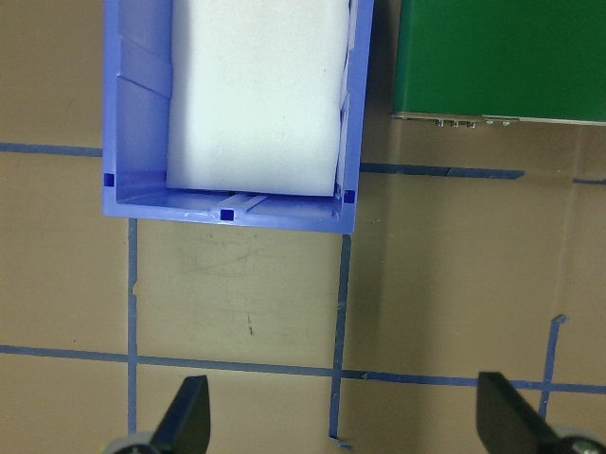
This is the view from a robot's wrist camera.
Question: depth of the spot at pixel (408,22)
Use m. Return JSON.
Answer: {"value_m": 0.380}

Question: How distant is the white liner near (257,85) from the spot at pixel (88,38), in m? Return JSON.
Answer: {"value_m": 0.194}

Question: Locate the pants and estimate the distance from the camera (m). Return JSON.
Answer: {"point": null, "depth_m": null}

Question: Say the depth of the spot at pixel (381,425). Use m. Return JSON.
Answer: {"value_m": 0.508}

